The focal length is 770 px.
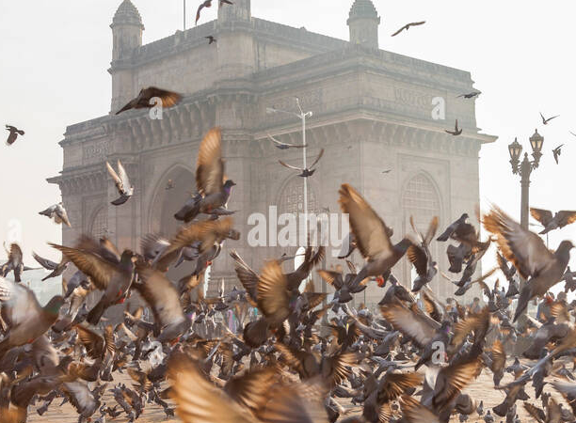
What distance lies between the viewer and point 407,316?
7991mm

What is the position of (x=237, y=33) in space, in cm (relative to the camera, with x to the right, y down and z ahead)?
(-318, -1123, 5006)

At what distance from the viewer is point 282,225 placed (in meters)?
45.9

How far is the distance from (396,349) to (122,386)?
5747mm

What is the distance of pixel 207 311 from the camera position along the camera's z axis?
46.2ft

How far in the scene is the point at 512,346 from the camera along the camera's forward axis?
2438cm

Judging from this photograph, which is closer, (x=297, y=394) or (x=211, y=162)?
(x=297, y=394)

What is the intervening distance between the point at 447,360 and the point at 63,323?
13.4ft

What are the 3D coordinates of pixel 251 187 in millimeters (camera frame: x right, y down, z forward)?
(-2194, -1427, 47223)

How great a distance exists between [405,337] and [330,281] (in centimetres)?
173

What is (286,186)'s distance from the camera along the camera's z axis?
4695 cm

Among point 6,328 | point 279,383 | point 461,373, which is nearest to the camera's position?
point 279,383

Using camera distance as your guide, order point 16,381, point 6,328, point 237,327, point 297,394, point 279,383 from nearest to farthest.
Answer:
point 297,394, point 279,383, point 6,328, point 16,381, point 237,327

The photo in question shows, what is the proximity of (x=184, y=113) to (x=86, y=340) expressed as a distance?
43.2 m

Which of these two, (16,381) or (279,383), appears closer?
(279,383)

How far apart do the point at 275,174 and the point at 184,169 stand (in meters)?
7.74

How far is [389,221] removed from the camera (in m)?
42.9

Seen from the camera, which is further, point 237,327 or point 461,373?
point 237,327

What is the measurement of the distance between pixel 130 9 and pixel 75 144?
37.2ft

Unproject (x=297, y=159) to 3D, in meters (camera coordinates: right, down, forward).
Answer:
(0.58, -2.98, 44.87)

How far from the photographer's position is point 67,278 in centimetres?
898

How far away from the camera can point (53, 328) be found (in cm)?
875

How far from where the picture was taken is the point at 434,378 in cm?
636
